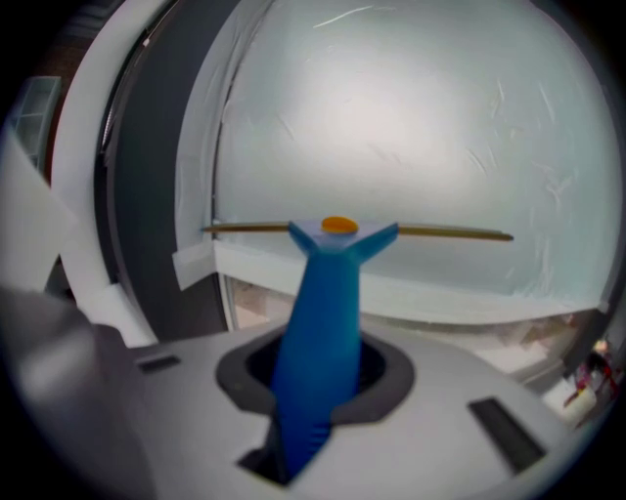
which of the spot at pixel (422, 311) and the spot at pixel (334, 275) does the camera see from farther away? spot at pixel (422, 311)
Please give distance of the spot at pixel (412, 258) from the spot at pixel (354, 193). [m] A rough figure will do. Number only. 0.09
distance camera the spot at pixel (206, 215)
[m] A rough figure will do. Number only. 0.17
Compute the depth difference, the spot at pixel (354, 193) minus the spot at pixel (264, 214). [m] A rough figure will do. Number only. -0.03
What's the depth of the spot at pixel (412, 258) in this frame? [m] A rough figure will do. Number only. 0.13
